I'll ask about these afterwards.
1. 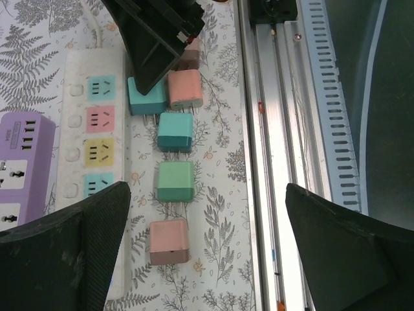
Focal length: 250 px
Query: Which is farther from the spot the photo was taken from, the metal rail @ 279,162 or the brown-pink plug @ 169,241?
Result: the metal rail
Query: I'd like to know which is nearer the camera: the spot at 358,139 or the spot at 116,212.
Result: the spot at 116,212
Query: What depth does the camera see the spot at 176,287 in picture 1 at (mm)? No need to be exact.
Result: around 284 mm
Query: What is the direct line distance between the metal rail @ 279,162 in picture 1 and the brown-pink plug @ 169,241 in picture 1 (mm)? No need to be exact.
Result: around 164 mm
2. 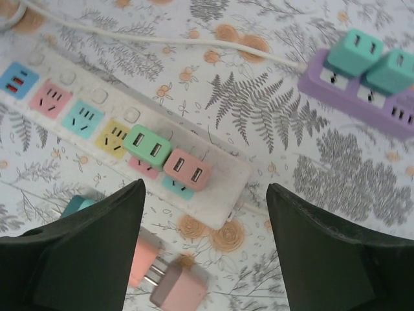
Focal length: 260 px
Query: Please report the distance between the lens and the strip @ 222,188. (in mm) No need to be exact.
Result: around 269 mm
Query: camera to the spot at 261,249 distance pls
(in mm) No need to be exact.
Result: around 291 mm
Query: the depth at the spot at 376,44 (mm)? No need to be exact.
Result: around 261 mm
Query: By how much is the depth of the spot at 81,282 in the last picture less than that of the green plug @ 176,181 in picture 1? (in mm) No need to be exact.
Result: 211 mm
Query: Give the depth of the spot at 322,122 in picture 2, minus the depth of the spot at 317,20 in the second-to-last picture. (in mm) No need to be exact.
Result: -50 mm
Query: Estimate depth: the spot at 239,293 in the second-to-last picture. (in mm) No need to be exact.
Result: around 282 mm
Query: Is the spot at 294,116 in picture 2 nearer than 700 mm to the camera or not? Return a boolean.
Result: true
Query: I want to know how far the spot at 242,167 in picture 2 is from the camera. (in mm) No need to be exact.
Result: around 275 mm
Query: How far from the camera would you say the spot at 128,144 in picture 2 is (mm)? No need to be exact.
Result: around 225 mm
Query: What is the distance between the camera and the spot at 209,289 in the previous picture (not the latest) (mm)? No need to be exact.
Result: around 284 mm
